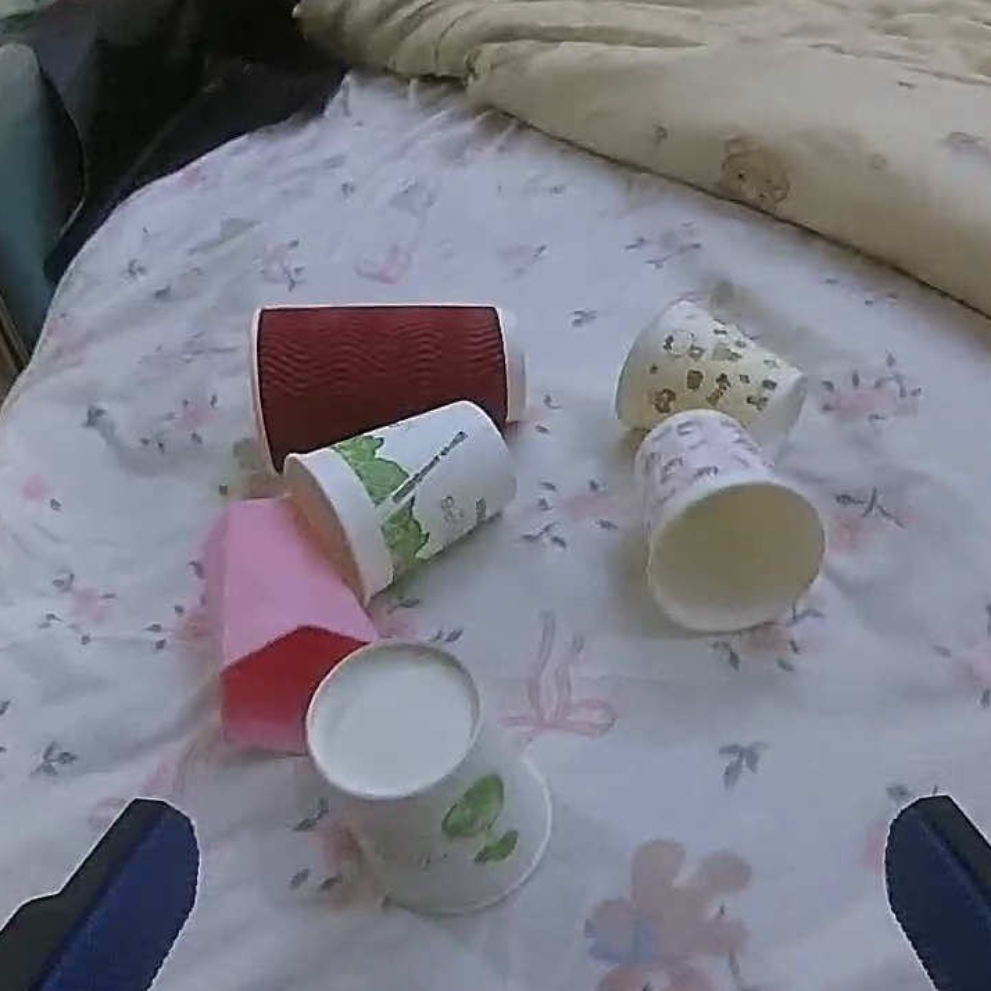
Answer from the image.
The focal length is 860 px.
breadth of the pink-patterned cup near column 740, row 540 (cm)	6.4
the red ribbed cup near column 332, row 371 vs the pink-patterned cup near column 740, row 540 nearer camera	pink-patterned cup
